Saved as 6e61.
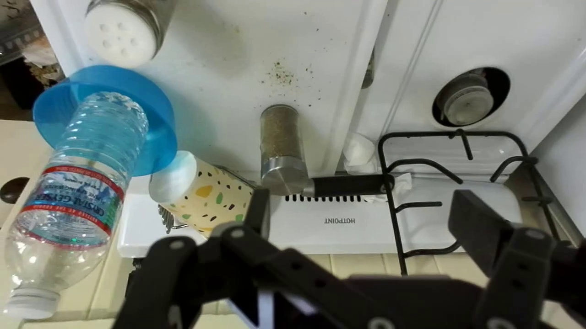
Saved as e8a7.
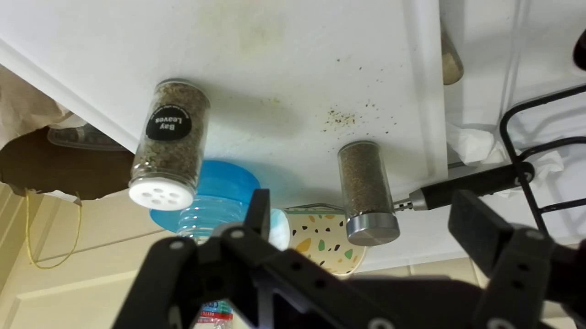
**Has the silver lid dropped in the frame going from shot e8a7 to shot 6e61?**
No.

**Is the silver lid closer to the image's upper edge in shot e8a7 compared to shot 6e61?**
No.

